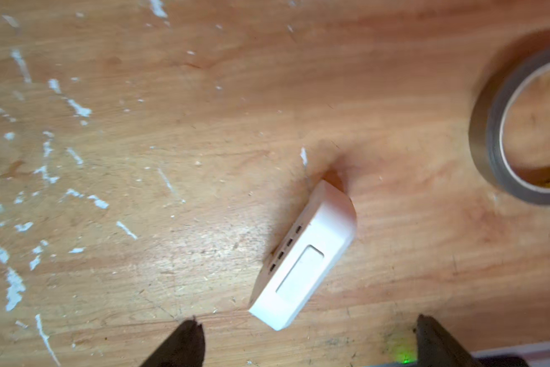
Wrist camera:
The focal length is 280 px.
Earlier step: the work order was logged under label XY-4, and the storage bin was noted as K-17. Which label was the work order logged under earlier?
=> The work order was logged under label XY-4.
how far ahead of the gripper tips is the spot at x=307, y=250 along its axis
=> ~6.7 cm
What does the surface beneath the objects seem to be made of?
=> Wood
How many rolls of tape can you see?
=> Just one
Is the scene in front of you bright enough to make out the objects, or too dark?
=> Bright enough
